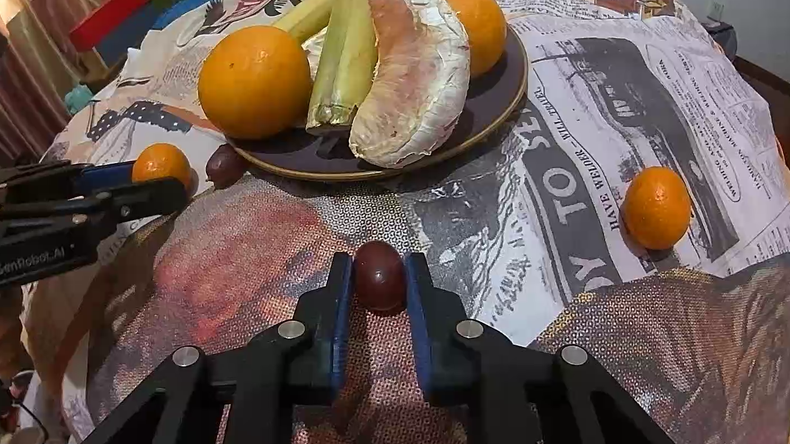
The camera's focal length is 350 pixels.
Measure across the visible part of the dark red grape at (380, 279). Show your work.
Actual size ≈ 2.7 cm
Opposite edges: (378, 240), (382, 315)
Apparent size = √((382 − 378)² + (315 − 240)²) = 75 px
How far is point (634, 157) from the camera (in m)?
0.14
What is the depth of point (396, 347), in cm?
10.8
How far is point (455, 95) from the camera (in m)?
0.13
